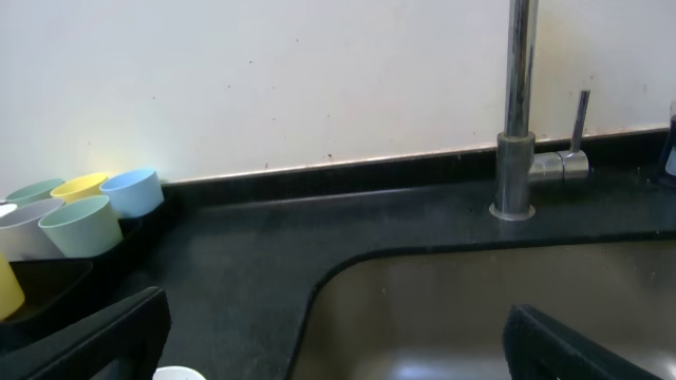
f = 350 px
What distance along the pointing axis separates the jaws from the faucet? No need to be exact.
Around 27cm forward.
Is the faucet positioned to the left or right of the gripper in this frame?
From what I can see, right.
